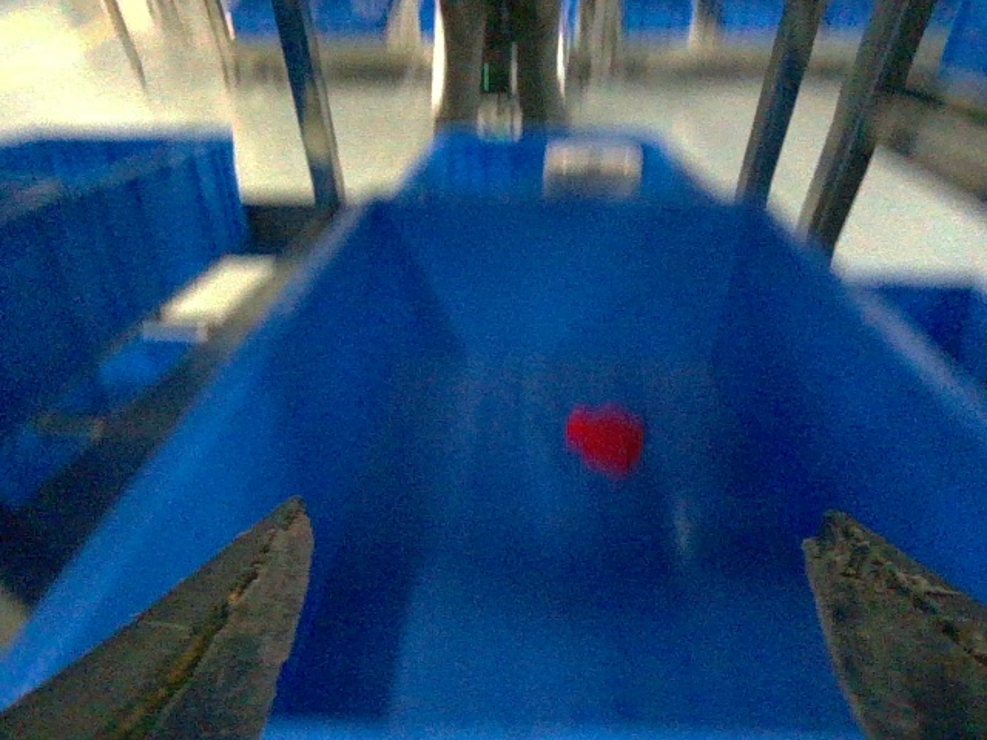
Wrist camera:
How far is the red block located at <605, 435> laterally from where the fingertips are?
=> About 6.4 centimetres to the right.
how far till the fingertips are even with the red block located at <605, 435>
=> 32.3 centimetres.
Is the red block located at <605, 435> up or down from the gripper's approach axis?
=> It's down in the gripper's frame.
